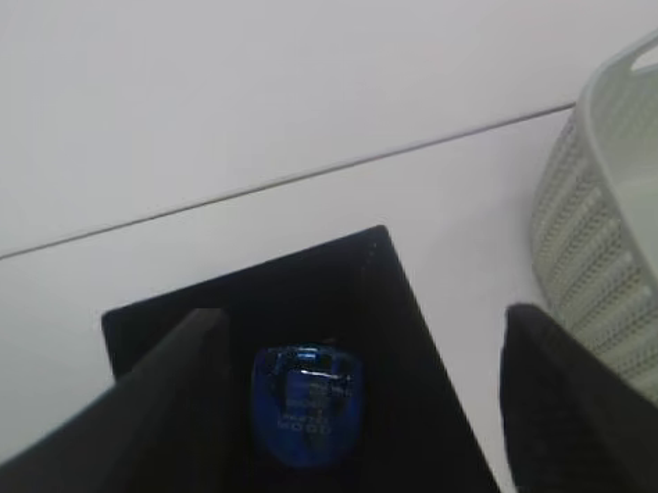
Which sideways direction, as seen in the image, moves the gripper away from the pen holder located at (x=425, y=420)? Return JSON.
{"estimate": "left"}
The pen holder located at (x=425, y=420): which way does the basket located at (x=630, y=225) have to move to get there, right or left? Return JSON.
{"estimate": "left"}
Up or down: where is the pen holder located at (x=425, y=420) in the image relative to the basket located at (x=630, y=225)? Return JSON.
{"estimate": "down"}
